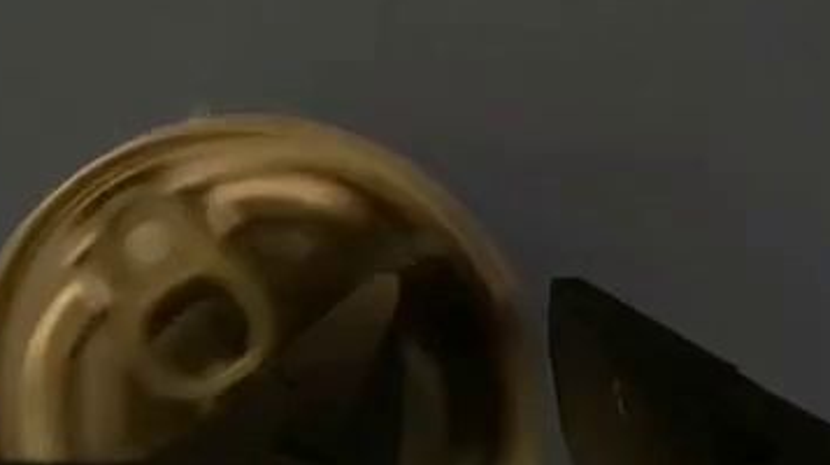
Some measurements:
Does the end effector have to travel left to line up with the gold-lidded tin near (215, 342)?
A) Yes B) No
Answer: A) Yes
